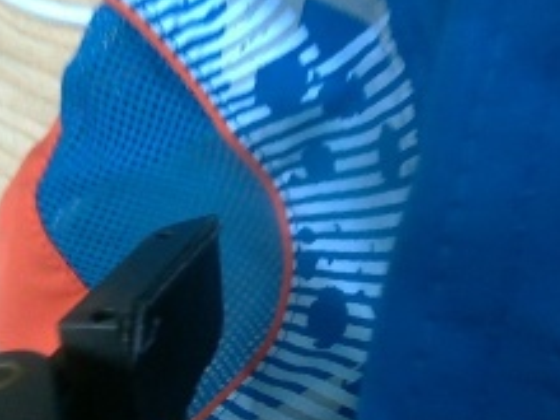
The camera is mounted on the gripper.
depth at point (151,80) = 0.120 m
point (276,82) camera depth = 0.112 m
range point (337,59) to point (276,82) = 0.014 m
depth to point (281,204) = 0.118 m
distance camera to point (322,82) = 0.109 m
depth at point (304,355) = 0.110 m
